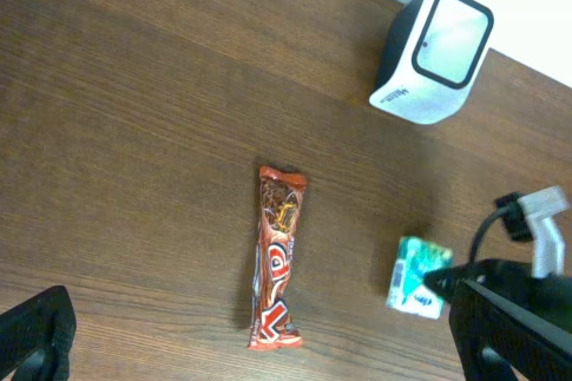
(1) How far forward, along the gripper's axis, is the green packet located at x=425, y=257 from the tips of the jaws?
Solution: 25.7 cm.
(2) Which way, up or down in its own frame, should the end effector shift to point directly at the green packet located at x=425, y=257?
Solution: Down.
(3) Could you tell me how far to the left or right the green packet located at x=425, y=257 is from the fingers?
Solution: Right 17.2 cm.
